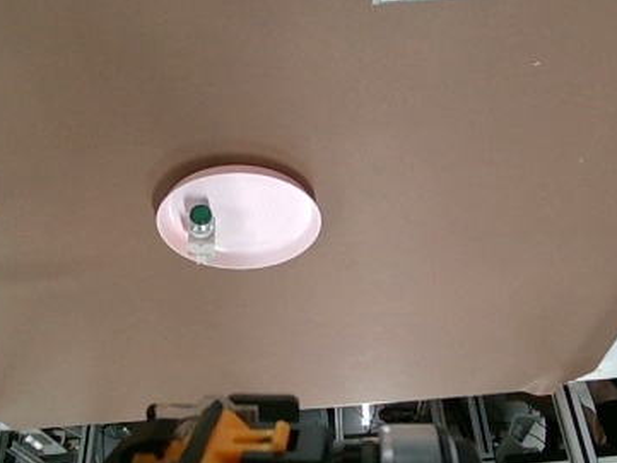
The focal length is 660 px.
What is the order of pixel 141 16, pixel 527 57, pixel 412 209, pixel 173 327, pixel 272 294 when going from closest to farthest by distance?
pixel 141 16, pixel 527 57, pixel 412 209, pixel 272 294, pixel 173 327

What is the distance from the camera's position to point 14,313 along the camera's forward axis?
0.916m

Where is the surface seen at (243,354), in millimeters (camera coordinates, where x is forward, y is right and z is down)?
(1065, -103, 197)

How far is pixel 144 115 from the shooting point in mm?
626

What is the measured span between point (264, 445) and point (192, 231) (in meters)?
0.628

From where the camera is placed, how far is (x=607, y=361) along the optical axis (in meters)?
1.197

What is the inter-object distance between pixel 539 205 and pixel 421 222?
0.463 feet

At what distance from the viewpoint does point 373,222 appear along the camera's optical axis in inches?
31.04

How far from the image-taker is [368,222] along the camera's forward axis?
0.788 metres

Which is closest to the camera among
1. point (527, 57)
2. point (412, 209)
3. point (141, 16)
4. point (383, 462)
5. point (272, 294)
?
point (383, 462)

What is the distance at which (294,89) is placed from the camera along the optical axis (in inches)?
23.95

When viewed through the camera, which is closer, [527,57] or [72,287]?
[527,57]

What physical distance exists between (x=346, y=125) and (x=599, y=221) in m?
0.375

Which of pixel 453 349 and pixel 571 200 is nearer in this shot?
pixel 571 200

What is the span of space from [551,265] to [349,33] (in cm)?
49.6

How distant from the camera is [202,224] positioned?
0.744 meters

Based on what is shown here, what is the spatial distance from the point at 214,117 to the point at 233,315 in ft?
1.296

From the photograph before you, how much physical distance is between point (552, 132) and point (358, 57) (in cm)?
23.4

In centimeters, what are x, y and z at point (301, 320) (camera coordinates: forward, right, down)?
(98.2, -0.9, 13.2)

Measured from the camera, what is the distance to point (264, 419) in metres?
0.159

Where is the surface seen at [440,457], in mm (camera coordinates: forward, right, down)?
(132, 27, 46)

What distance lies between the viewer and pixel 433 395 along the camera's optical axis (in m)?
1.273
